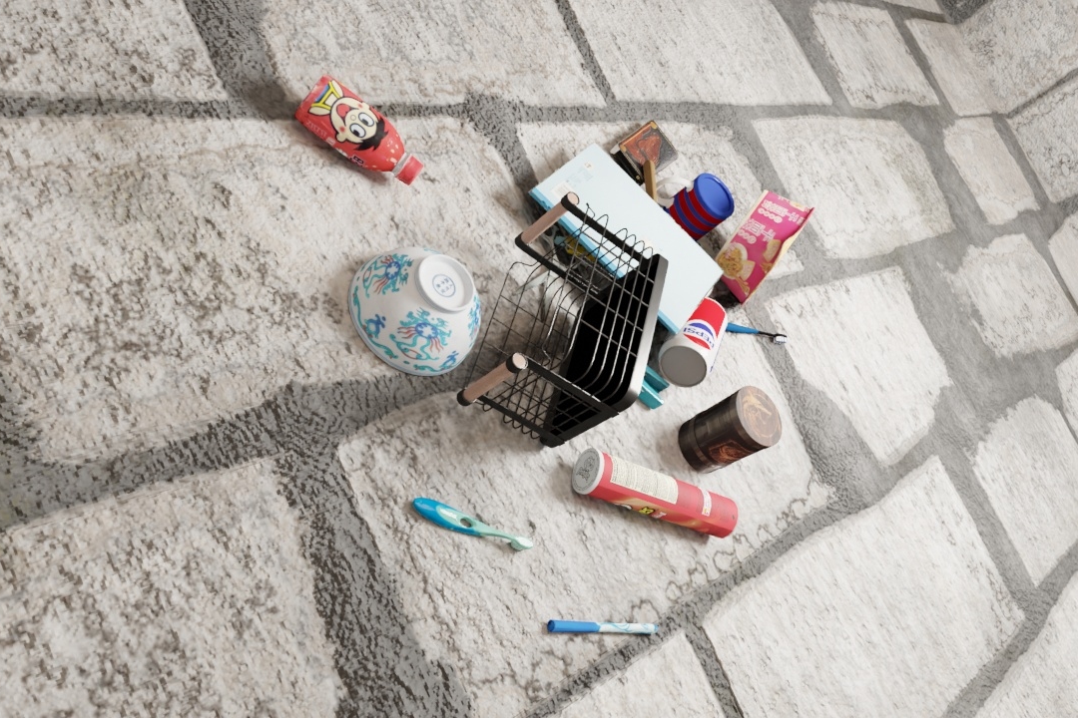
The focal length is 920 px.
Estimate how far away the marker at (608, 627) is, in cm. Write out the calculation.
Edge pixels: (546, 626), (657, 628)
Real size parallel to the image plane ≈ 11.6 cm
Apparent size = √((657 - 546)² + (628 - 626)²) = 111 px
Distance from the camera = focal length × real size / apparent size = 920 × 11.6 / 111 = 96.1 cm
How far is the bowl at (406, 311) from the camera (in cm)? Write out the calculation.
Edge pixels: (349, 311), (481, 312)
Real size parallel to the image plane ≈ 13.6 cm
Apparent size = √((481 - 349)² + (312 - 311)²) = 132 px
Distance from the camera = focal length × real size / apparent size = 920 × 13.6 / 132 = 94.8 cm
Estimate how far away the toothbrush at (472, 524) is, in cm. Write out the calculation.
Edge pixels: (412, 500), (530, 549)
Real size parallel to the image plane ≈ 12.6 cm
Apparent size = √((530 - 412)² + (549 - 500)²) = 128 px
Distance from the camera = focal length × real size / apparent size = 920 × 12.6 / 128 = 90.6 cm
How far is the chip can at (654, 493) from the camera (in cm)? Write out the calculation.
Edge pixels: (573, 466), (737, 519)
Real size parallel to the image plane ≈ 19.9 cm
Apparent size = √((737 - 573)² + (519 - 466)²) = 172 px
Distance from the camera = focal length × real size / apparent size = 920 × 19.9 / 172 = 106.4 cm
